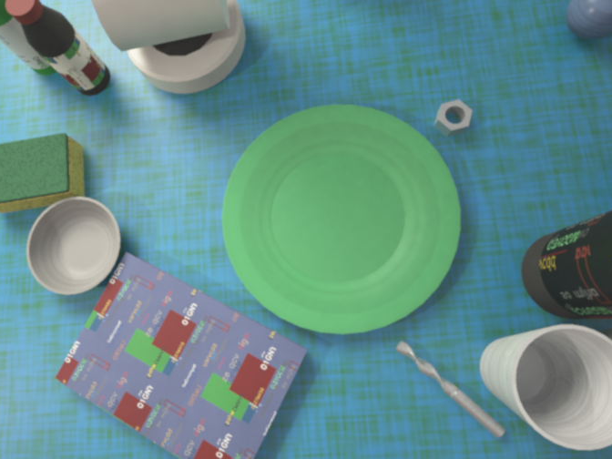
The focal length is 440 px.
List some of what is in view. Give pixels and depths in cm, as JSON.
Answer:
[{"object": "nut", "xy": [454, 109], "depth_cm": 50.5}, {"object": "sponge", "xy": [29, 173], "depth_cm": 47.5}, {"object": "bowl", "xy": [73, 245], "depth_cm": 49.3}]

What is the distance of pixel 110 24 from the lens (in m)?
0.42

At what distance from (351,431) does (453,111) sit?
357 millimetres

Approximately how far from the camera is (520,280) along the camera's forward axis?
47.5 centimetres

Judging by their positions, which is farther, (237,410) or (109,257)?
(109,257)

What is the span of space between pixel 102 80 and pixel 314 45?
262mm

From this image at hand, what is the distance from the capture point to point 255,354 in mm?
447

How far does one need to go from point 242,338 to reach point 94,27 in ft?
1.45

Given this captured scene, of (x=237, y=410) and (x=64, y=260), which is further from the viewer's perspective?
(x=64, y=260)

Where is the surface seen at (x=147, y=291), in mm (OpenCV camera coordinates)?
(-170, 67, 463)

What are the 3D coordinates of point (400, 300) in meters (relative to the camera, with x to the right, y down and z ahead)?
(0.094, 0.073, 0.460)

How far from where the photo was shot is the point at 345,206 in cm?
49.2

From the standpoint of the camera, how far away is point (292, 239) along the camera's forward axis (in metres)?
0.49

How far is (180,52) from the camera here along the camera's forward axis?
0.49 meters

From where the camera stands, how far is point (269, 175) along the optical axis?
49.7 cm

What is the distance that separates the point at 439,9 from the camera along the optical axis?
540 mm

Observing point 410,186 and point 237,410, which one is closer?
point 237,410

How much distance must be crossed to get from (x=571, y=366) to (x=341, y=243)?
0.23 m
